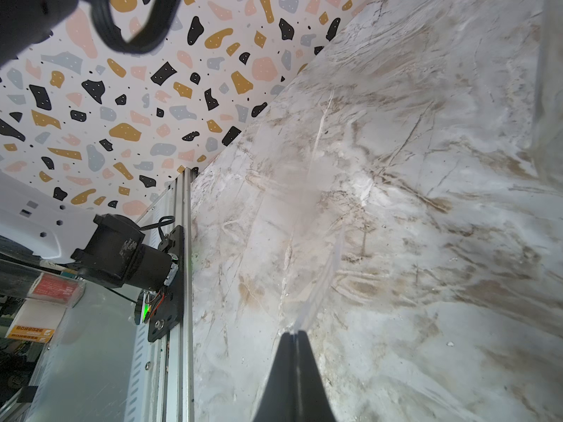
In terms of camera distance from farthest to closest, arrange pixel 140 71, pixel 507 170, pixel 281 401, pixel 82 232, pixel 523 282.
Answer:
pixel 140 71
pixel 82 232
pixel 507 170
pixel 523 282
pixel 281 401

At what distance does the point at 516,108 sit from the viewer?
20.3 centimetres

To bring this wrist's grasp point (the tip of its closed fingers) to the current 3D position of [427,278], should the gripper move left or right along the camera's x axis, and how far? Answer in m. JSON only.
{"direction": "right", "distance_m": 0.114}

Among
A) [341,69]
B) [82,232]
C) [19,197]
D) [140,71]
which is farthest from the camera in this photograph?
[140,71]

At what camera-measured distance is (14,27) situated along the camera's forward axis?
10.0 centimetres

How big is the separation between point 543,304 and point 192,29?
648 millimetres

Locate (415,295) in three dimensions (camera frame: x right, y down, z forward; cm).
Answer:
(11.0, 6.4, 18.7)

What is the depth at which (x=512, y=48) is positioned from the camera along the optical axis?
0.762ft

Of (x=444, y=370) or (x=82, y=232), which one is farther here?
(x=82, y=232)

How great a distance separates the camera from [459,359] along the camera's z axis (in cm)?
15.4

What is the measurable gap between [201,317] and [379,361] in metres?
0.25

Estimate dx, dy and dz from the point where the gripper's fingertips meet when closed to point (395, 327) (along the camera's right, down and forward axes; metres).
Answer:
(0.086, 0.038, 0.090)

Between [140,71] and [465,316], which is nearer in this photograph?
[465,316]

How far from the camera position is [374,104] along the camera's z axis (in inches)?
12.61

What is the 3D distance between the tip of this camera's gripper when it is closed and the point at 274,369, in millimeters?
23

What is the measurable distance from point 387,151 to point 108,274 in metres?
0.41

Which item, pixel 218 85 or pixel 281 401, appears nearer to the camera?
pixel 281 401

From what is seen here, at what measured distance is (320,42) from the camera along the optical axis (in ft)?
1.88

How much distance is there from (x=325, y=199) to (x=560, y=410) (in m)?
0.23

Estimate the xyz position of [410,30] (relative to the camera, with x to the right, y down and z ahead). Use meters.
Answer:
(0.198, -0.258, 0.348)

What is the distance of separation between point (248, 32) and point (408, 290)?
1.884ft

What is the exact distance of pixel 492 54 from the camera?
243 millimetres

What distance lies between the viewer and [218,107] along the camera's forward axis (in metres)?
0.60

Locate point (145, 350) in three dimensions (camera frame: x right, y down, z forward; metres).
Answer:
(-0.209, 0.201, 0.379)

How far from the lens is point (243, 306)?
29.9cm

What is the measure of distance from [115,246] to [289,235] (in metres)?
0.26

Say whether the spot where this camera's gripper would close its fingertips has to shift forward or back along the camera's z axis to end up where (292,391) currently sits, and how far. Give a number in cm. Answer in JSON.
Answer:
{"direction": "back", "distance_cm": 3.0}
